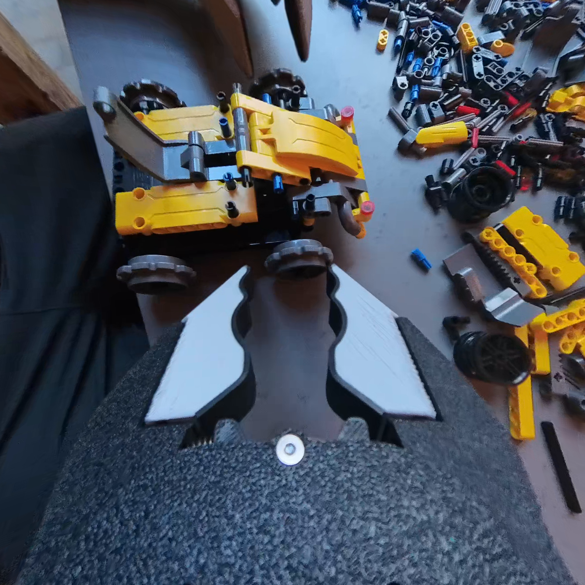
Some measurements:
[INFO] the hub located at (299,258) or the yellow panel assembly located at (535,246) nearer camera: The hub.
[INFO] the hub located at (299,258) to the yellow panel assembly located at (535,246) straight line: 16.0 cm.
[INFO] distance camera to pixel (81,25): 19.9 cm.
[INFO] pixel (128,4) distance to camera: 20.4 cm.
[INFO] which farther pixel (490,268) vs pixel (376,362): Pixel (490,268).
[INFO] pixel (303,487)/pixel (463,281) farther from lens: Pixel (463,281).
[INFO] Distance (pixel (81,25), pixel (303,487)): 34.3 cm.
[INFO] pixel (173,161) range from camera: 12.8 cm.
